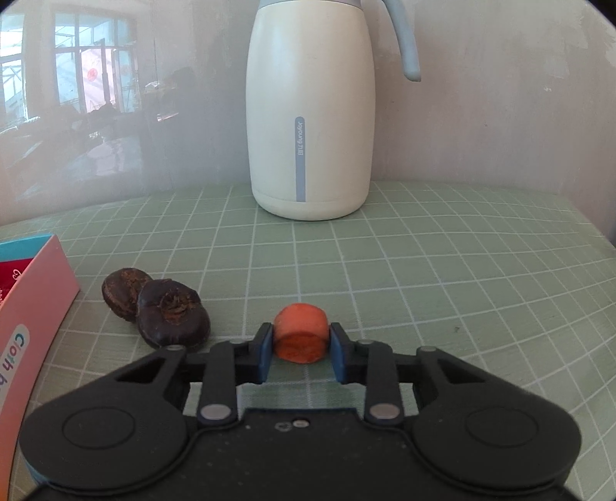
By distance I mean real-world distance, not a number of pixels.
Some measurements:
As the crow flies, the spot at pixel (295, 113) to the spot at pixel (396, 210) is 6.0 in.
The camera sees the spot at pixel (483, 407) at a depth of 2.0 in.
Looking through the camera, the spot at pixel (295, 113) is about 8.5 in away.
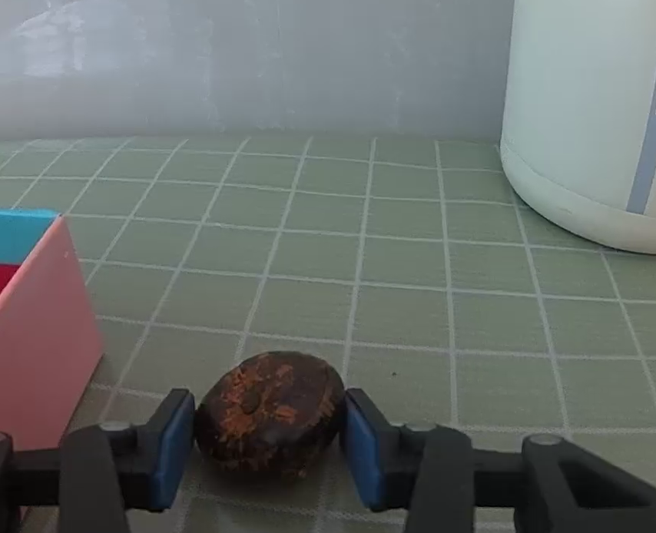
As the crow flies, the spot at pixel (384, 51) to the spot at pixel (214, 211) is 6.0 in.
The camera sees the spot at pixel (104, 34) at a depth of 13.5 in.
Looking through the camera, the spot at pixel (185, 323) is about 8.1 in away.
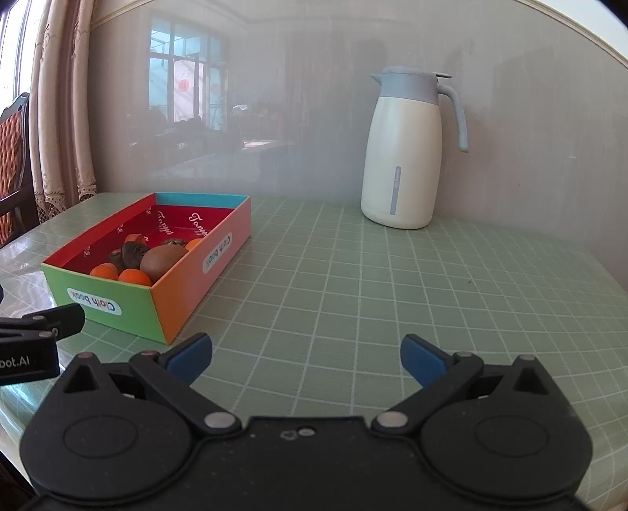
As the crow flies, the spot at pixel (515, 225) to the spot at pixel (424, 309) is 17.1 in.
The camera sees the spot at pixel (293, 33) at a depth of 17.4 in.
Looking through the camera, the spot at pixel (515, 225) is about 20.5 in away.
